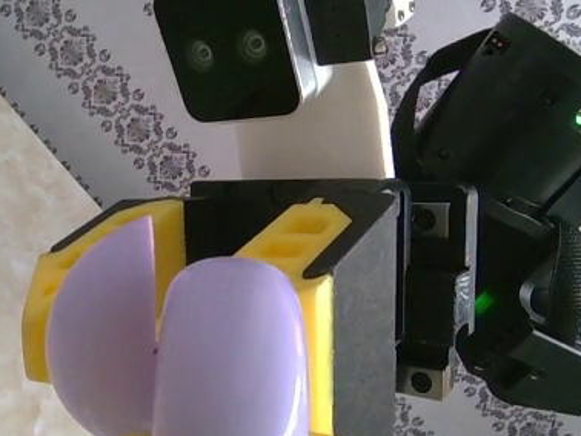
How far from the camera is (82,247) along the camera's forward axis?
15.3 cm

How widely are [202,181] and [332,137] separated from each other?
4.3 centimetres

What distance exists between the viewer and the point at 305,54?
0.170m

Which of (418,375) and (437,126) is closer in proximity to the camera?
(418,375)

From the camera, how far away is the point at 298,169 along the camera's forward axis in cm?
19.4

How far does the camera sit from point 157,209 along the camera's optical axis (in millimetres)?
170

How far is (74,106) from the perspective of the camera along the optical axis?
2.346ft

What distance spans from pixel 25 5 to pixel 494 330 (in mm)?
657

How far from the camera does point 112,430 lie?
10.4cm

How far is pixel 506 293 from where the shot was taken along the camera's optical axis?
25.2 cm

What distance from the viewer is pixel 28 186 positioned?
57.8 centimetres

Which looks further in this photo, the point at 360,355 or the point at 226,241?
the point at 226,241

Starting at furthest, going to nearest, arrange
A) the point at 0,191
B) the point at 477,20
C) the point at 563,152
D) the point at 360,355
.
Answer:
the point at 477,20 → the point at 0,191 → the point at 563,152 → the point at 360,355

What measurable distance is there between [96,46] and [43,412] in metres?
0.444

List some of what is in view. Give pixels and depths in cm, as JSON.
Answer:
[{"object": "glossy lilac case", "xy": [222, 415], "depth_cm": 6.9}]

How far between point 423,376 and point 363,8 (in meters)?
0.102

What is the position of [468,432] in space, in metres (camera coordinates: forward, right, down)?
(0.778, 0.223, 0.271)

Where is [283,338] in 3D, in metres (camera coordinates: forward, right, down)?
(0.077, -0.001, 0.015)
